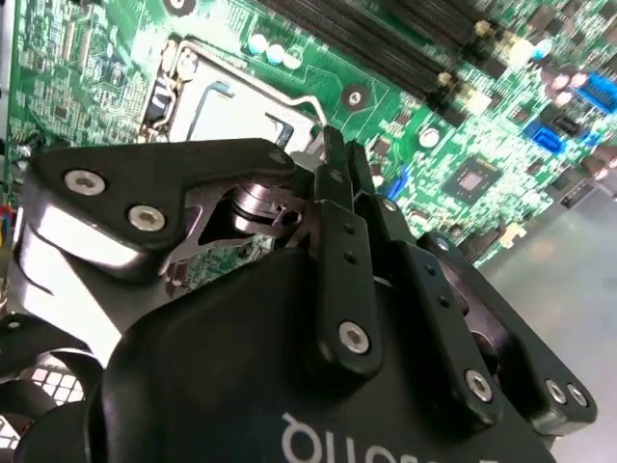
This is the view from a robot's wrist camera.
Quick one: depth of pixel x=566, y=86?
approximately 5.8 in
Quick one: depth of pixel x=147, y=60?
approximately 5.8 in
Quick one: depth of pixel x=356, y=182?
approximately 5.5 in
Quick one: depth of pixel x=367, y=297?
approximately 3.2 in
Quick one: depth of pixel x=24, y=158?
approximately 6.3 in
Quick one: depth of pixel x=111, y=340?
approximately 2.7 in
